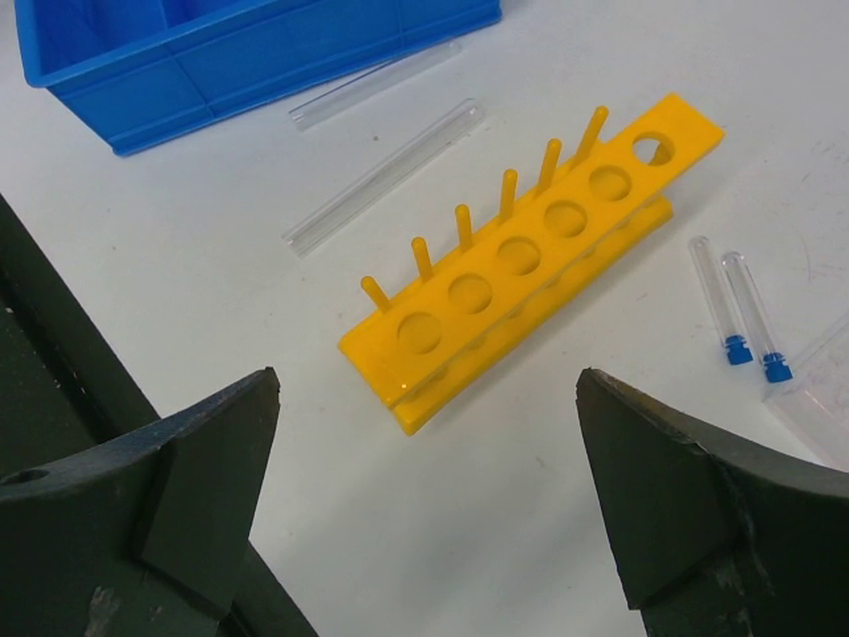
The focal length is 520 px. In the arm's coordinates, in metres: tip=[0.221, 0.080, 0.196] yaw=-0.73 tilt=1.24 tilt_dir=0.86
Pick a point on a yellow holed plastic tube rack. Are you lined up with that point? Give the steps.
Yellow holed plastic tube rack: at (475, 301)
Going straight down, the gripper lands at: (448, 451)
Gap right in the image: about 0.016 m
Gap up in the image: about 0.064 m
Image right, in the arm's axes = (cos(yaw), sin(yaw)) = (cos(-0.73), sin(-0.73)) = (0.745, -0.667)
Image up, in the arm's axes = (-sin(yaw), cos(yaw)) = (0.667, 0.745)
Move = gap right * image right + gap up * image up = 0.016 * (0.745, -0.667) + 0.064 * (0.667, 0.745) = (0.055, 0.037) m
New position = tip + move = (0.221, 0.080) + (0.055, 0.037) = (0.276, 0.117) m
Distance to move = sqrt(0.055^2 + 0.037^2) = 0.066 m
Lined up (within 0.02 m)? 0.066 >= 0.02, so no
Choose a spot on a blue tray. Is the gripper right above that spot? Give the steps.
Blue tray: at (149, 72)
Going straight down, the gripper lands at: (448, 451)
Gap right in the image: about -0.204 m
Gap up in the image: about 0.252 m
Image right, in the arm's axes = (cos(yaw), sin(yaw)) = (cos(-0.73), sin(-0.73)) = (0.745, -0.667)
Image up, in the arm's axes = (-sin(yaw), cos(yaw)) = (0.667, 0.745)
Move = gap right * image right + gap up * image up = -0.204 * (0.745, -0.667) + 0.252 * (0.667, 0.745) = (0.016, 0.324) m
New position = tip + move = (0.221, 0.080) + (0.016, 0.324) = (0.237, 0.404) m
Distance to move = sqrt(0.016^2 + 0.324^2) = 0.324 m
Lined up (within 0.02 m)? 0.324 >= 0.02, so no
